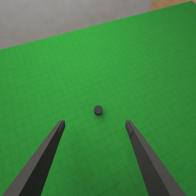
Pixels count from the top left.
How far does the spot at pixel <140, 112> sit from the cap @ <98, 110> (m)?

0.11 metres

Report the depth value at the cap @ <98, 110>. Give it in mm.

234 millimetres

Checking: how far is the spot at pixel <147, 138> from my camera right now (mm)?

231 millimetres

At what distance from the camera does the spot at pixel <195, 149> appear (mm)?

227 millimetres

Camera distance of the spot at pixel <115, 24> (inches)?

15 inches

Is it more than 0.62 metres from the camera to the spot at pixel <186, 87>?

No

